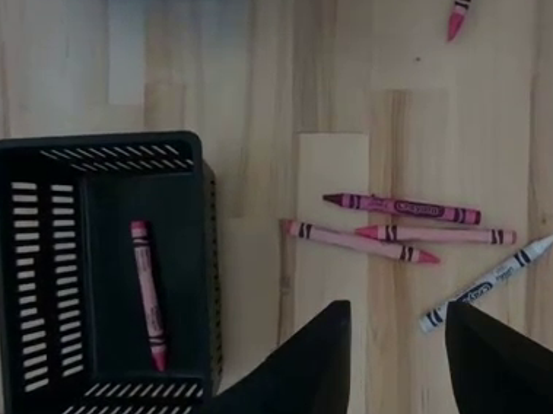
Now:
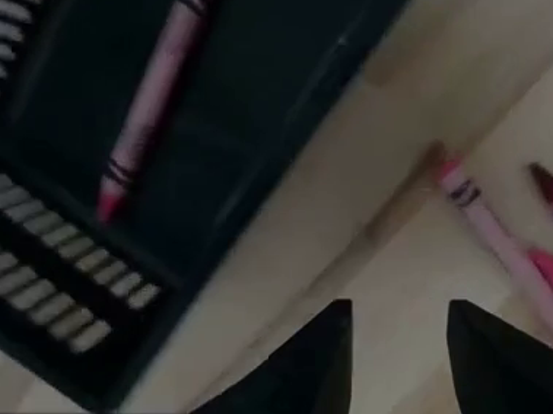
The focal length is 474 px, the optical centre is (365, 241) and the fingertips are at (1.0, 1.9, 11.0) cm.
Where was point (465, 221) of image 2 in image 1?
[316, 241]
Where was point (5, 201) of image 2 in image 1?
[113, 392]
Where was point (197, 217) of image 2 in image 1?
[202, 334]
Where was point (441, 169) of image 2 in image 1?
[287, 228]
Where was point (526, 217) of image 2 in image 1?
[340, 219]
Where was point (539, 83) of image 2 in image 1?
[299, 164]
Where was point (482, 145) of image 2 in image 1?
[298, 205]
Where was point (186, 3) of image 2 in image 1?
[138, 245]
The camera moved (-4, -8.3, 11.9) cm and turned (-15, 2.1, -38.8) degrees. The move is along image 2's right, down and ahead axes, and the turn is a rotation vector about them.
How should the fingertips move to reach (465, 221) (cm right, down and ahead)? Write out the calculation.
Same point in image 1: (316, 241)
Lens distortion: small
With the camera's turn undone = (316, 241) rotated by (15, -2.1, 38.8) degrees = (350, 85)
Disparity in y = 85 - 221 = -136 px
Pixels from centre = 85 - 241 = -156 px
Depth = (focal length * move down - pixels from centre * move ahead) / disparity = (474 * (-8.3) - (-156) * 11.9) / (-136) = (-3934.2 - (-1856.4)) / (-136) = -2077.8 / (-136) = 15.3 cm
Right of the camera = (x - centre x) * depth / focal length = (465 - 365) * 15.3 / 474 = 3.2 cm
Down from the camera = (y - centre y) * depth / focal length = (221 - 241) * 15.3 / 474 = -0.6 cm
From the fingertips = (right, down, depth) - fingertips = (3.2, -0.6, 15.3) - (1.0, 1.9, 11.0) = (2.2, -2.5, 4.3) cm
Between the fingers? no
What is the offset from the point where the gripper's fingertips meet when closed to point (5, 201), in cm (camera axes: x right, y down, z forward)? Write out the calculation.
Same point in image 1: (113, 392)
Lens distortion: small
With the camera's turn undone = (113, 392) rotated by (15, -2.1, 38.8) degrees = (92, 76)
Disparity in y = 76 - 201 = -125 px
Pixels from centre = 76 - 241 = -165 px
Depth = (focal length * move down - pixels from centre * move ahead) / disparity = (474 * (-8.3) - (-165) * 11.9) / (-125) = (-3934.2 - (-1963.5)) / (-125) = -1970.7 / (-125) = 15.8 cm
Right of the camera: about -12.2 cm
Down from the camera: about -1.4 cm
From the fingertips = (right, down, depth) - fingertips = (-12.2, -1.4, 15.8) - (1.0, 1.9, 11.0) = (-13.2, -3.3, 4.8) cm
Between the fingers? no
